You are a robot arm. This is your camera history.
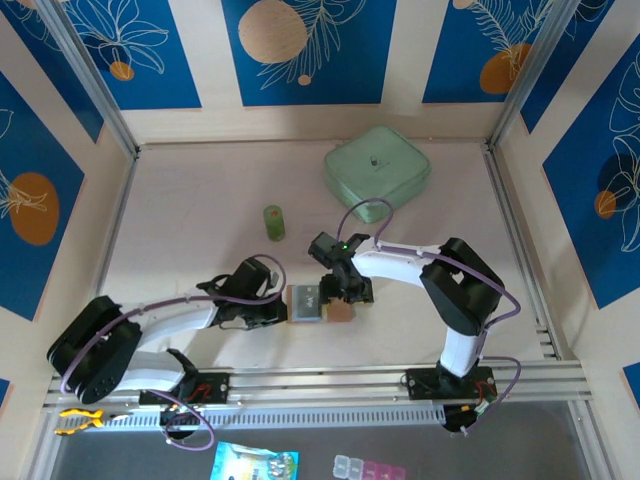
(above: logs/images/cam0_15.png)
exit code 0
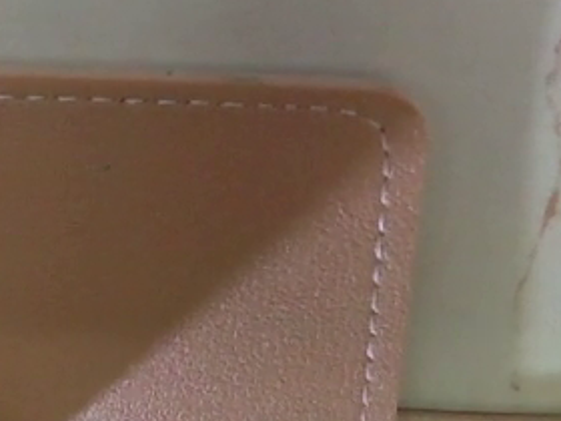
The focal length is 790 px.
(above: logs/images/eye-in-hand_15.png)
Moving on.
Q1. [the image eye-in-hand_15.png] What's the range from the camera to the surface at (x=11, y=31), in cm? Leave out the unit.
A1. 7

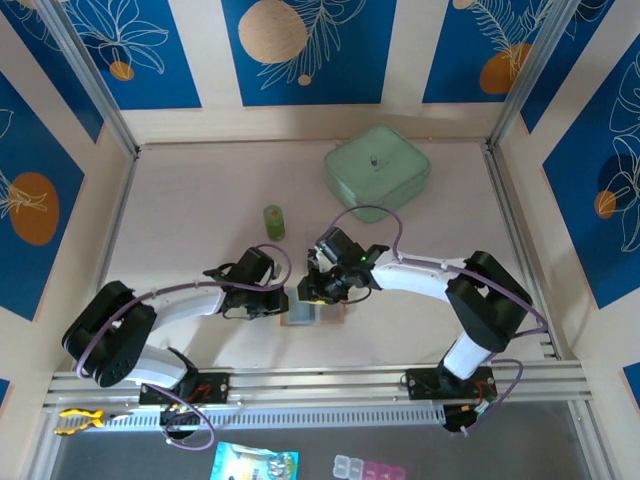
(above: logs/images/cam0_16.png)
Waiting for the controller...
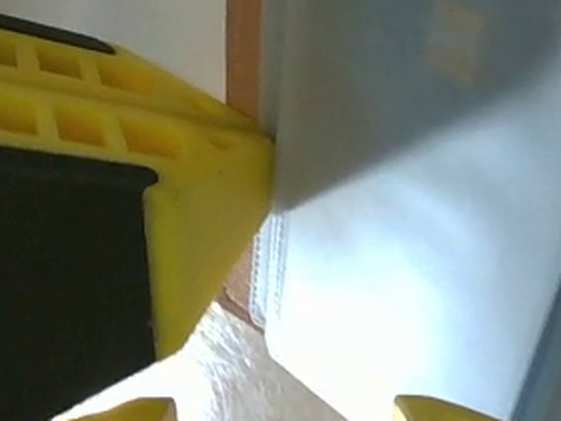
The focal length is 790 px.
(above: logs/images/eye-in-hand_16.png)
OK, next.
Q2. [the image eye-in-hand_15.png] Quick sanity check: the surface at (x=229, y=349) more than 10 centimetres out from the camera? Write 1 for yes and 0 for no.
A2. 0

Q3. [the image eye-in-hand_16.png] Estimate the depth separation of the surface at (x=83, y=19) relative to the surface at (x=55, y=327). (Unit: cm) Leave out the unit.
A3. 6

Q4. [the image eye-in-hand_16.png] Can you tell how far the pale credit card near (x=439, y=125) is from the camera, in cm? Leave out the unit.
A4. 12

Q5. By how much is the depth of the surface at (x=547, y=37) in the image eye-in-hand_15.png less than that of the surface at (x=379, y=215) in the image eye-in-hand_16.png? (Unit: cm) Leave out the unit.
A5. 6

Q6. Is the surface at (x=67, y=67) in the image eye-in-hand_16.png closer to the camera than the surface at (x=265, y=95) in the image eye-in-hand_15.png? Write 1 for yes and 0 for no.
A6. 0

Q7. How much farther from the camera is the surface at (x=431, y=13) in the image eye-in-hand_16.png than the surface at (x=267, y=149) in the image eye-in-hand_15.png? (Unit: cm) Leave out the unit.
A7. 3

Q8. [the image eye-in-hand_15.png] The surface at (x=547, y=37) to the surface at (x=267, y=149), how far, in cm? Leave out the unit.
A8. 3

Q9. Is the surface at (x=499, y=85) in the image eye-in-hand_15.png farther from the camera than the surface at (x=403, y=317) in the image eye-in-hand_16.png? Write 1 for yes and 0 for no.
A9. 0

